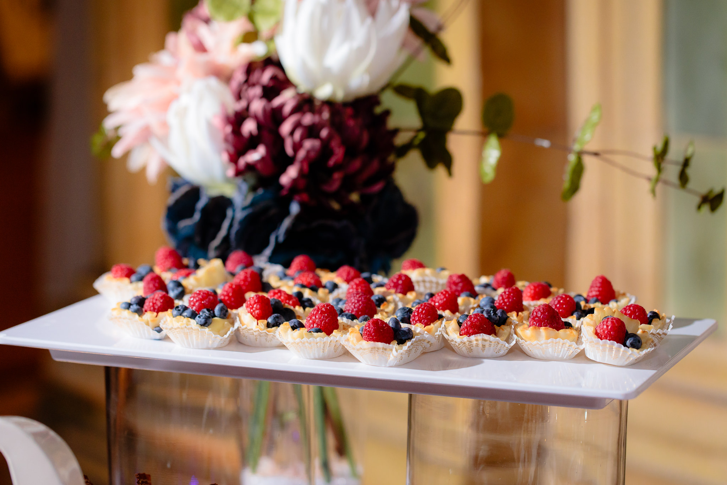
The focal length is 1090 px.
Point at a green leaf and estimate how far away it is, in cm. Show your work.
Pixel: (659, 163)
Opposite edges: (652, 195), (665, 134)
Span in the image = √((665 − 652)² + (195 − 134)²) = 62 px
Actual span ≈ 4.4 cm
Distance = focal length × actual span / span in the image = 1090 × 4.4 / 62 = 77.4 cm
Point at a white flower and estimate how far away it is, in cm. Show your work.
Pixel: (199, 134)
Opposite edges: (198, 184), (202, 77)
Span in the image = √((202 − 198)² + (184 − 77)²) = 107 px
Actual span ≈ 8.2 cm
Distance = focal length × actual span / span in the image = 1090 × 8.2 / 107 = 83.5 cm
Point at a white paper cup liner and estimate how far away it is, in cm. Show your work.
Pixel: (387, 350)
Opposite edges: (349, 351), (426, 348)
Span in the image = √((426 − 349)² + (351 − 348)²) = 77 px
Actual span ≈ 4.7 cm
Distance = focal length × actual span / span in the image = 1090 × 4.7 / 77 = 66.5 cm
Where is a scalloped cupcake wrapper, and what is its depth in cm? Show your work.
Pixel: (480, 345)
Opposite edges: (449, 344), (512, 346)
Span in the image = √((512 − 449)² + (346 − 344)²) = 63 px
Actual span ≈ 4.0 cm
Distance = focal length × actual span / span in the image = 1090 × 4.0 / 63 = 69.2 cm
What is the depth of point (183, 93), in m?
0.847
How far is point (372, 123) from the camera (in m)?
0.858
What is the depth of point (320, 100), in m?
0.838
